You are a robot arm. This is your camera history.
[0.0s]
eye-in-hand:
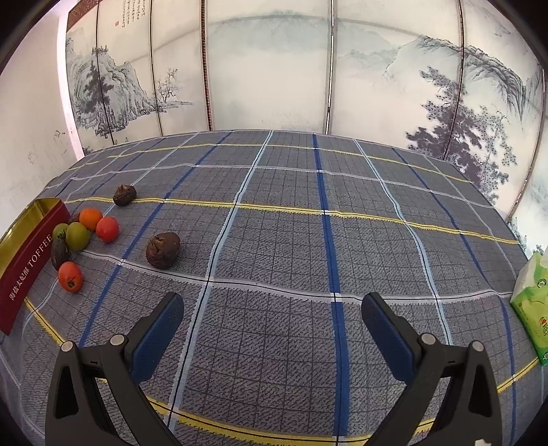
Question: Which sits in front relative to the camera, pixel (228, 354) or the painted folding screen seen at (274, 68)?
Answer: Pixel (228, 354)

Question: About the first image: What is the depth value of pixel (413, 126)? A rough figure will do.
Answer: Roughly 58 cm

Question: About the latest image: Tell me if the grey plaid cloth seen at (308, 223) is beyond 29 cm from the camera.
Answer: No

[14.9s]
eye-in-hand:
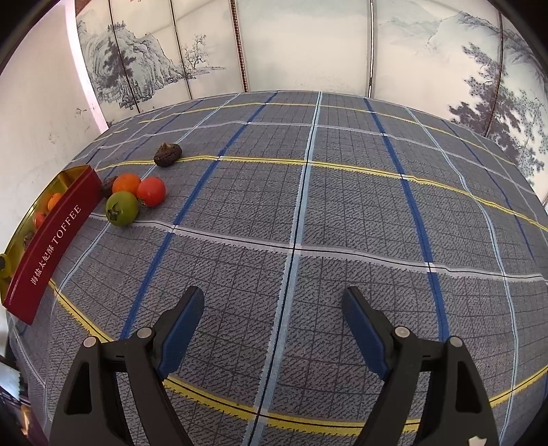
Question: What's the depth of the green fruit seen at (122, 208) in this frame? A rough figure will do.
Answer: Roughly 16 cm

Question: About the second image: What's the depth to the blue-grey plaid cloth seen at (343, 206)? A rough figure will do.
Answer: Roughly 17 cm

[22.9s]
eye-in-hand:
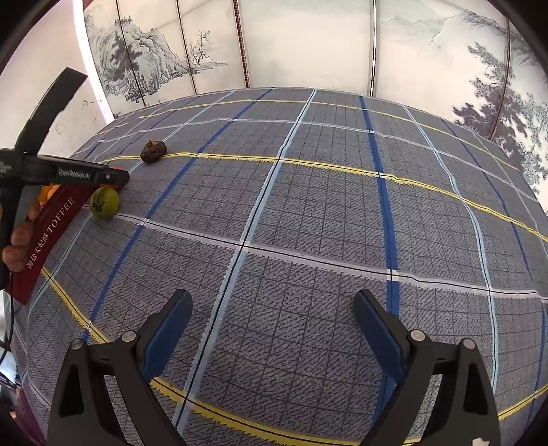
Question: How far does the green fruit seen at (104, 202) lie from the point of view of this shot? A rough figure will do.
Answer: Roughly 17 cm

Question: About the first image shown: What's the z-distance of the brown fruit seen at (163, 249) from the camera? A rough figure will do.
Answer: Roughly 17 cm

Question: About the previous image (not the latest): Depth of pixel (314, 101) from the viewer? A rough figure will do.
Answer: Roughly 36 cm

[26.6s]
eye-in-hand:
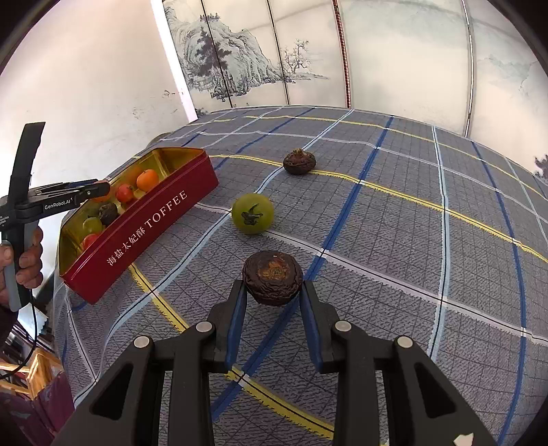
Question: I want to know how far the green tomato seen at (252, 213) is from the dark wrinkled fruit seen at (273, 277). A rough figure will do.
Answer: Roughly 7 cm

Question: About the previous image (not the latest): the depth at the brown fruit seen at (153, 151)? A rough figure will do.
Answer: Roughly 24 cm

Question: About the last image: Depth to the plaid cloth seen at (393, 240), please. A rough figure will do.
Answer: Roughly 16 cm

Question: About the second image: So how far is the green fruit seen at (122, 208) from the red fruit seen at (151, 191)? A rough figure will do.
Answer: Roughly 3 cm

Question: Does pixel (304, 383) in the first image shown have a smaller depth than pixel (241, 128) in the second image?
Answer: Yes

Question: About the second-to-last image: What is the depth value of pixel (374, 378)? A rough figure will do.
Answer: Roughly 8 cm

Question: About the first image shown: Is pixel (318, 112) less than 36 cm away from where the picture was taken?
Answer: No

